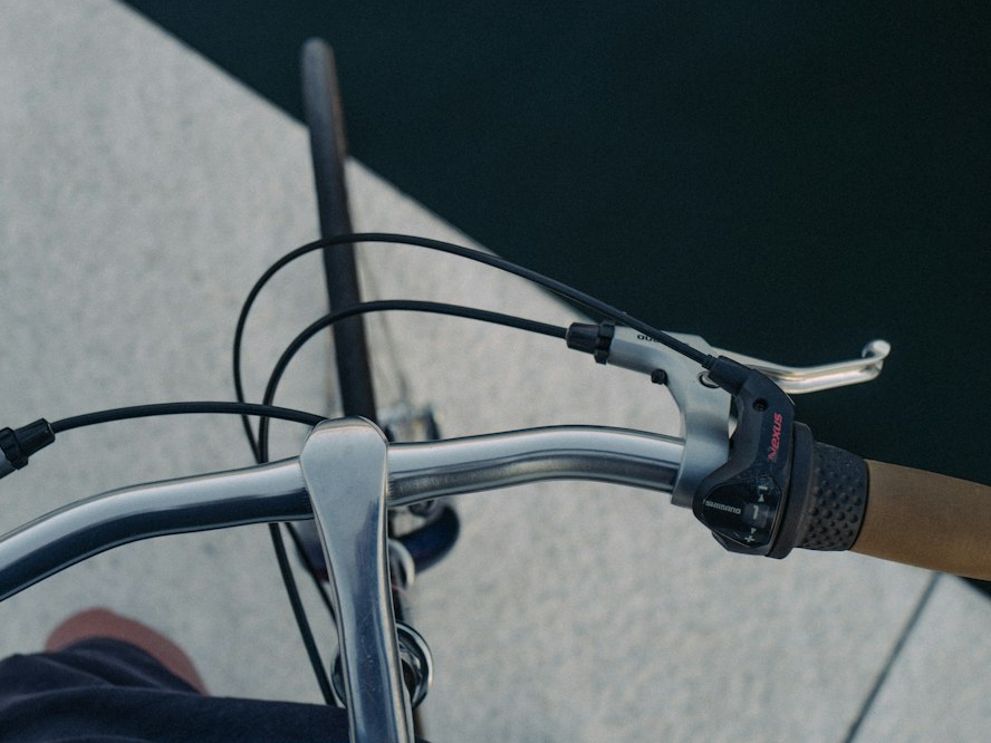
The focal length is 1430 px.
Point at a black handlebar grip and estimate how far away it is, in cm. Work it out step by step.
Pixel: (823, 497)
Edges: (814, 550), (826, 442)
Span in the image = √((826 - 814)² + (550 - 442)²) = 109 px
Real span ≈ 4.1 cm
Depth = focal length · real span / span in the image = 1430 · 4.1 / 109 = 53.8 cm
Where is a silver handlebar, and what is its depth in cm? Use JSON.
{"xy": [269, 500], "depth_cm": 55.6}
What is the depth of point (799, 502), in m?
0.530
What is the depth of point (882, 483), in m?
0.540
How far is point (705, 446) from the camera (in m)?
0.553
